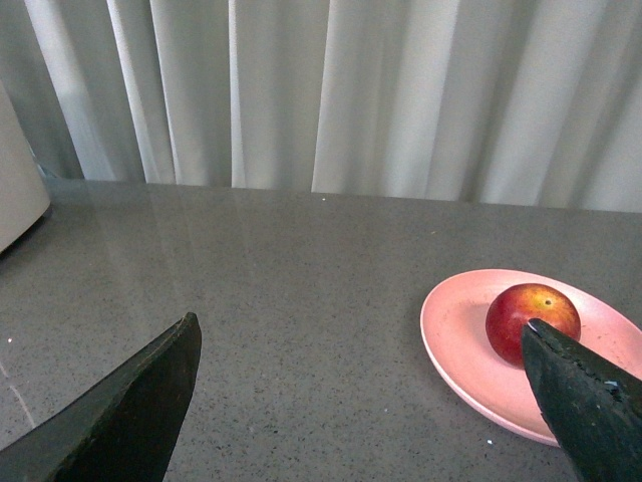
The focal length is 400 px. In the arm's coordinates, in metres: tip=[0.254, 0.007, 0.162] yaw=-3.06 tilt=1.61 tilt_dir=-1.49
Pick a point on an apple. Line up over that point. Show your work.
Apple: at (525, 301)
Going straight down, the gripper lands: below the picture
Offset right in the picture ≈ 0.183 m
Offset up in the picture ≈ 0.218 m
Picture right, in the arm's axes = (cos(yaw), sin(yaw)) = (cos(-3.06), sin(-3.06)) = (-0.997, -0.082)
Picture up, in the arm's axes = (-sin(yaw), cos(yaw)) = (0.082, -0.997)
Move = offset right · picture right + offset up · picture up = 0.183 · (-0.997, -0.082) + 0.218 · (0.082, -0.997) = (-0.165, -0.232) m
Target = tip + move = (0.254, 0.007) + (-0.165, -0.232) = (0.089, -0.225) m
Length of the move = √((-0.165)² + (-0.232)²) = 0.285 m
Already lined up (within 0.02 m)? 0.285 ≥ 0.02, so no
